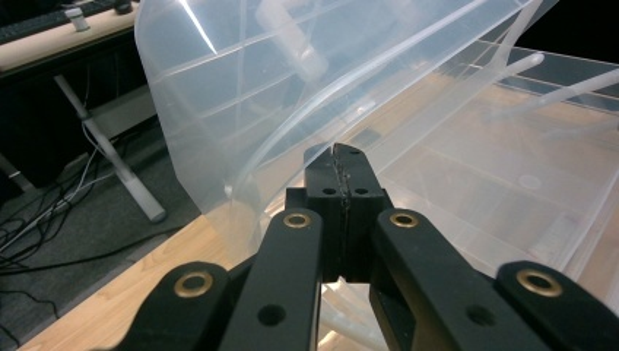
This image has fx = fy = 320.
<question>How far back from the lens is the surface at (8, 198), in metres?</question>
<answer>1.556 metres</answer>
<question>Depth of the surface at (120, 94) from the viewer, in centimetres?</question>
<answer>161.1 centimetres</answer>
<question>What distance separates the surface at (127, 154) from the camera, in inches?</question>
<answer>68.9 inches</answer>
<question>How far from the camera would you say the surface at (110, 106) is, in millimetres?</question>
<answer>1399 millimetres</answer>
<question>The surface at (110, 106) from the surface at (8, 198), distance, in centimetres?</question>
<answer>75.2 centimetres</answer>
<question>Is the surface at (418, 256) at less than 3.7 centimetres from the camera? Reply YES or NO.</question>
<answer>NO</answer>
